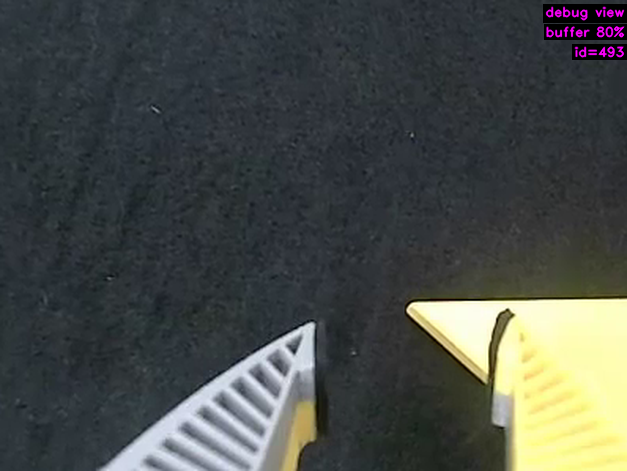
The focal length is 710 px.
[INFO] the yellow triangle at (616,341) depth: 15.9 cm
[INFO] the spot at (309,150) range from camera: 18.6 cm
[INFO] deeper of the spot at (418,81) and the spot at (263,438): The spot at (418,81)
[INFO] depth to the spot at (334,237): 18.0 cm
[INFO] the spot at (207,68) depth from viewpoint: 19.1 cm
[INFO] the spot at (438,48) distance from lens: 19.7 cm
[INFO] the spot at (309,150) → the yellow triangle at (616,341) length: 8.8 cm
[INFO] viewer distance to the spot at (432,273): 17.8 cm
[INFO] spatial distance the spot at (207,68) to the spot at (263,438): 11.5 cm
